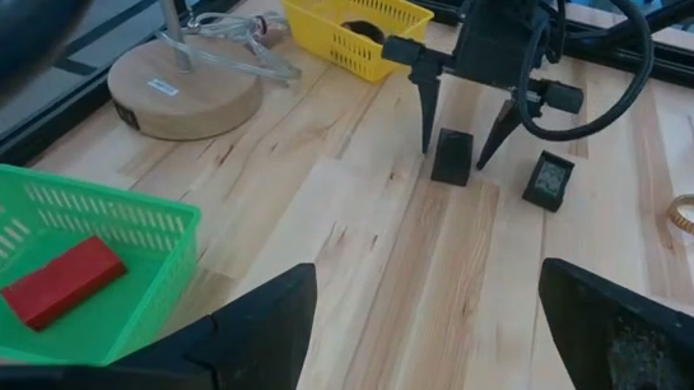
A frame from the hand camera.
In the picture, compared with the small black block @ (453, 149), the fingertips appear lower.
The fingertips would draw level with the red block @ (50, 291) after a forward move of 136 mm.
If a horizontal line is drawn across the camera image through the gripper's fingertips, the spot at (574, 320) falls below it.
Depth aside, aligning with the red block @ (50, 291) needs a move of 239 mm left and 90 mm down.
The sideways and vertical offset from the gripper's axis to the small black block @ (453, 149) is 46 mm right and 33 mm down.
